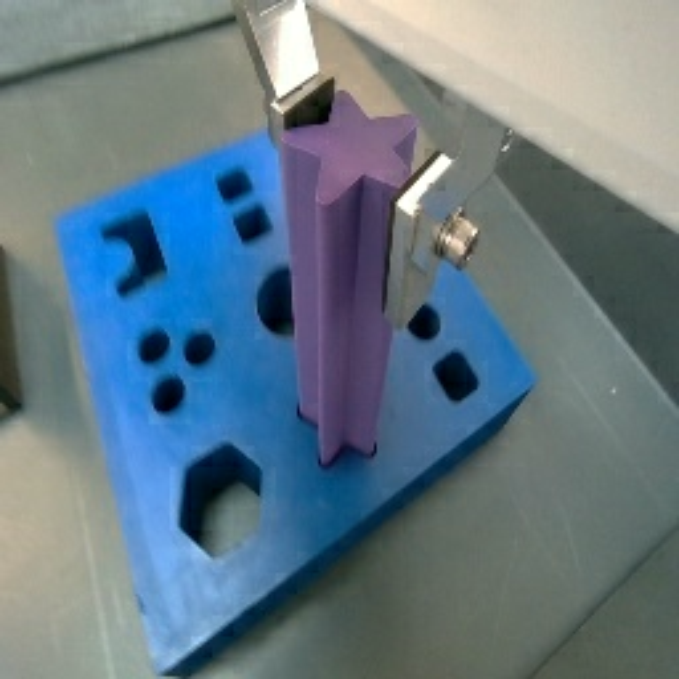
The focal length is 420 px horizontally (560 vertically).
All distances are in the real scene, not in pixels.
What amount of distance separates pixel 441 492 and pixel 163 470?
0.165m

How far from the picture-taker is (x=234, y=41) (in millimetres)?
462

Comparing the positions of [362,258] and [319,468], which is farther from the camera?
[319,468]

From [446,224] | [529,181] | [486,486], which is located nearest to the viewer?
[446,224]

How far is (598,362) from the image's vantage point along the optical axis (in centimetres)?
31.0

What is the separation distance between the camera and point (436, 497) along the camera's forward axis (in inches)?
10.23

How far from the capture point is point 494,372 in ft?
0.796

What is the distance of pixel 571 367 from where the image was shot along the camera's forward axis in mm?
306

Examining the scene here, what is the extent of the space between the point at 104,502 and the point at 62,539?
0.084 ft

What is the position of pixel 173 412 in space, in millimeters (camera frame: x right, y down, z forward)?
(-93, 32, 242)

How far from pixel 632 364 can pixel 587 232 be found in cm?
8.4

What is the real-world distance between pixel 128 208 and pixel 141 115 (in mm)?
161

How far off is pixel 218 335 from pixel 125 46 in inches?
13.64

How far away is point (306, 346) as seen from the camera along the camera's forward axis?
0.170m

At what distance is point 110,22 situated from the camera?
43.3 cm

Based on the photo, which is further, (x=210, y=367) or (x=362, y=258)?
(x=210, y=367)

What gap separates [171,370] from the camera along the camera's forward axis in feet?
0.757

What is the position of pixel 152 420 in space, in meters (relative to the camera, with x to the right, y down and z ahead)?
(-0.095, 0.032, 0.217)

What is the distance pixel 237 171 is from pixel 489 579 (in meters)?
0.263

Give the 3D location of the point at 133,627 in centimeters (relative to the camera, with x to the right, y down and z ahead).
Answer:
(-10.7, 11.7, 22.1)

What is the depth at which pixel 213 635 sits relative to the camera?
0.179 m

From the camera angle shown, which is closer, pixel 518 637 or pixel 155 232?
pixel 518 637

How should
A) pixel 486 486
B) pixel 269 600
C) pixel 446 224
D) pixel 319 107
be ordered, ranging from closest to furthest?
pixel 446 224 < pixel 319 107 < pixel 269 600 < pixel 486 486
